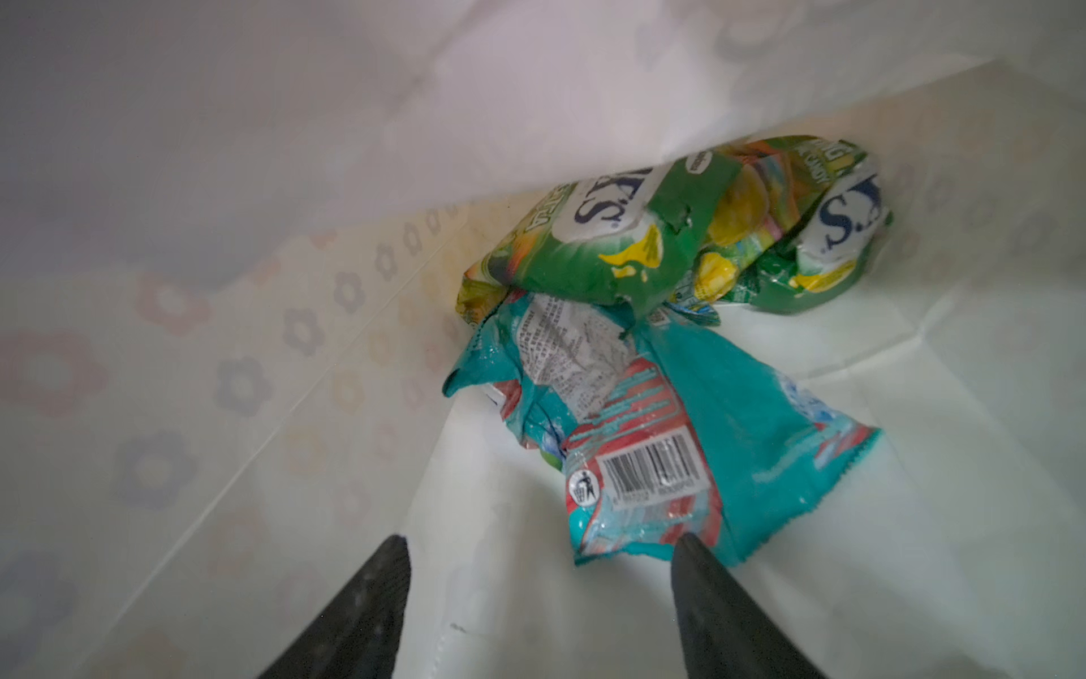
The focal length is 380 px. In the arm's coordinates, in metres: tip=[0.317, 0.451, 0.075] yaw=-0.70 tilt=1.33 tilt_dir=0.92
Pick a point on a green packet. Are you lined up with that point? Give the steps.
Green packet: pixel (608, 241)
Where the gripper would land if lowered vertically: (578, 628)
Offset right in the picture: about 0.032 m
Offset up in the picture: about 0.103 m
Picture right, in the arm's axes = (cos(yaw), sin(yaw)) = (cos(-0.70), sin(-0.70)) = (0.765, -0.644)
Picture up, in the arm's axes = (-sin(yaw), cos(yaw)) = (0.644, 0.765)
Move = offset right * picture right + offset up * picture up = 0.032 * (0.765, -0.644) + 0.103 * (0.644, 0.765) = (0.091, 0.058) m
New position = tip + move = (0.317, 0.451) + (0.091, 0.058) = (0.408, 0.509) m
Length of the move = sqrt(0.091^2 + 0.058^2) = 0.108 m
Lined up (within 0.02 m)? 0.108 >= 0.02, so no
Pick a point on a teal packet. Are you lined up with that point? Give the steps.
Teal packet: pixel (688, 439)
Where the gripper would land if lowered vertically: (578, 628)
Offset right in the picture: about 0.048 m
Offset up in the picture: about 0.043 m
Picture right, in the arm's axes = (cos(yaw), sin(yaw)) = (cos(-0.70), sin(-0.70)) = (0.765, -0.644)
Picture up, in the arm's axes = (-sin(yaw), cos(yaw)) = (0.644, 0.765)
Move = offset right * picture right + offset up * picture up = 0.048 * (0.765, -0.644) + 0.043 * (0.644, 0.765) = (0.064, 0.002) m
New position = tip + move = (0.317, 0.451) + (0.064, 0.002) = (0.381, 0.453) m
Length of the move = sqrt(0.064^2 + 0.002^2) = 0.064 m
Lined up (within 0.02 m)? 0.064 >= 0.02, so no
